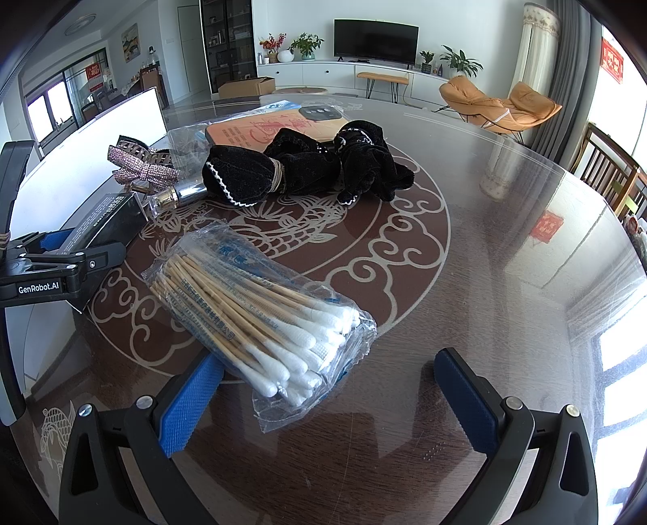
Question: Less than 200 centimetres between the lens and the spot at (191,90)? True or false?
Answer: False

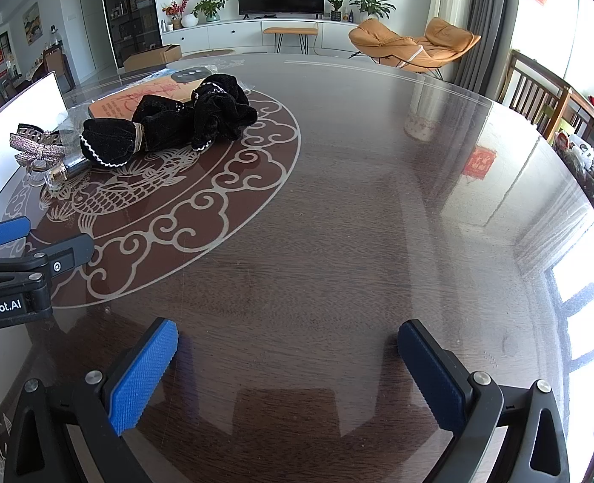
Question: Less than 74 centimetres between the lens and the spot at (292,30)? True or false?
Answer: False

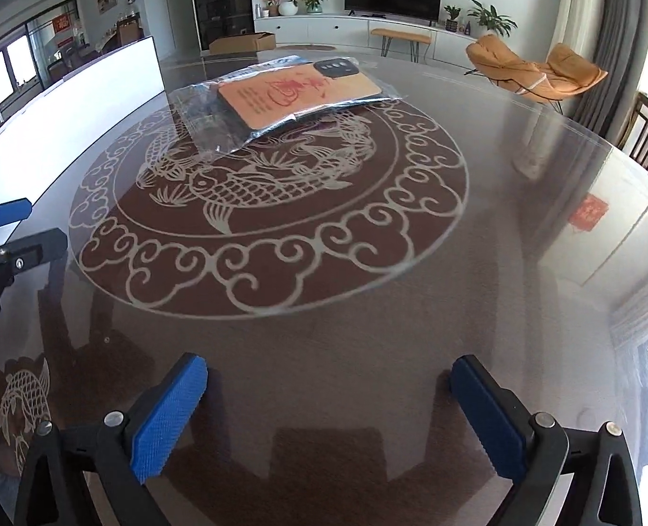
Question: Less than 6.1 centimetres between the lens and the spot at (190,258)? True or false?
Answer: False

